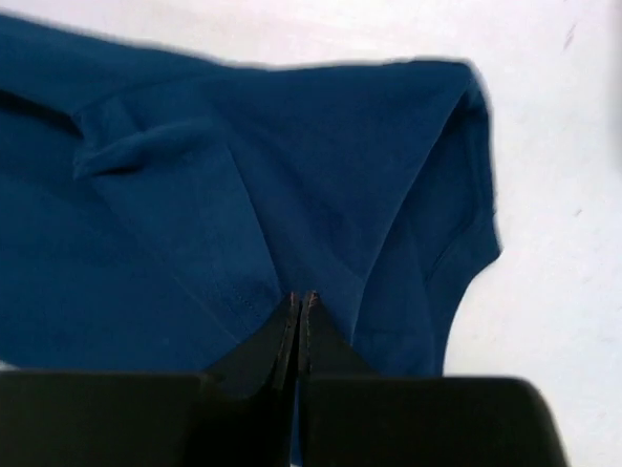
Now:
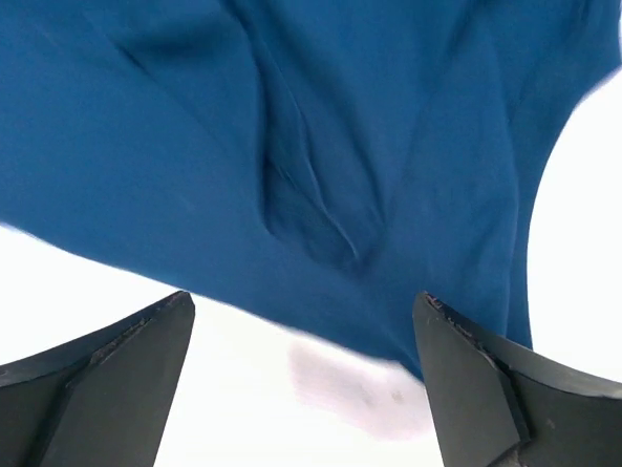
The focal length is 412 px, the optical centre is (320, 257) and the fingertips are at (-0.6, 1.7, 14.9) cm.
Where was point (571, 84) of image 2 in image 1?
[465, 266]
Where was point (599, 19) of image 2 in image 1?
[481, 222]
